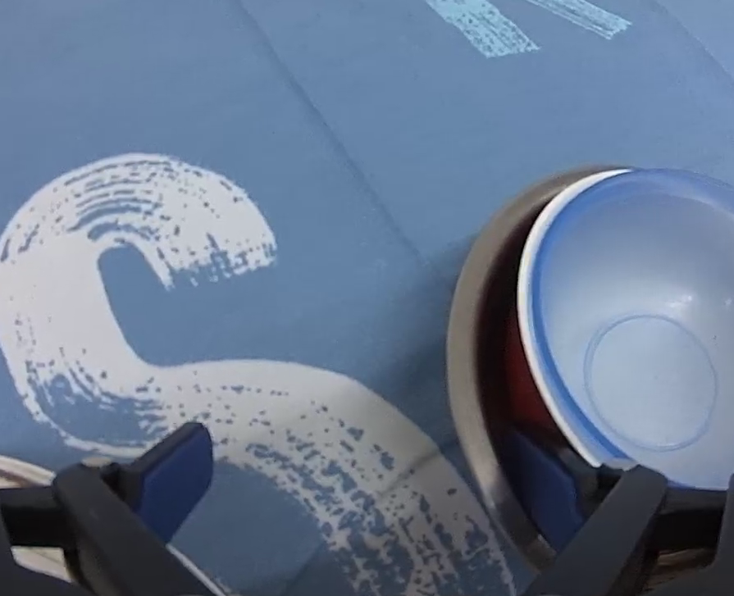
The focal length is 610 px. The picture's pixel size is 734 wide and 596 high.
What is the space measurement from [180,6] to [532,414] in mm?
244

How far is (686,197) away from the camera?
16.8cm

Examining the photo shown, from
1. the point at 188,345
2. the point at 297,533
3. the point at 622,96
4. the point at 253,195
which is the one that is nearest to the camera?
the point at 297,533

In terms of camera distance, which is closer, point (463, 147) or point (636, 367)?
point (636, 367)

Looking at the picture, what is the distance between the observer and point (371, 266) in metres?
0.210

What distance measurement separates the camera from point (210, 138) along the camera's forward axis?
0.226 metres

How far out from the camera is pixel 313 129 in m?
0.235

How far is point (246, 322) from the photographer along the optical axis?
194mm

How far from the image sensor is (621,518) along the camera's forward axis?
3.17 inches

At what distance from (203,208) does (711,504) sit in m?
0.182

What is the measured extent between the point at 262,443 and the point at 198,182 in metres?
0.099

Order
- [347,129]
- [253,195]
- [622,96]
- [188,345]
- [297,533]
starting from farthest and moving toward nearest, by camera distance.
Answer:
[622,96] → [347,129] → [253,195] → [188,345] → [297,533]

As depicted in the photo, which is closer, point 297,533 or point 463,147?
point 297,533

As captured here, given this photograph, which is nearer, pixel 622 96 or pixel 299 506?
pixel 299 506

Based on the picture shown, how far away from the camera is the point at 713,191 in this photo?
167mm

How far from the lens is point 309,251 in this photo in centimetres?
20.9

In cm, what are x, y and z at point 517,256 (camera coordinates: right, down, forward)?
(4.2, -1.2, 16.7)

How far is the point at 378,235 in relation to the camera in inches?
8.50

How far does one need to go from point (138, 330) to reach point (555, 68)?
8.85 inches

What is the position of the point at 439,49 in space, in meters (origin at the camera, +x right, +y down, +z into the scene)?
(0.034, -0.116, 0.269)

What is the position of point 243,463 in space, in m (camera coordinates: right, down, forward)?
(-0.036, 0.049, 0.173)

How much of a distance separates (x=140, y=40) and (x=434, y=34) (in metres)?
0.138
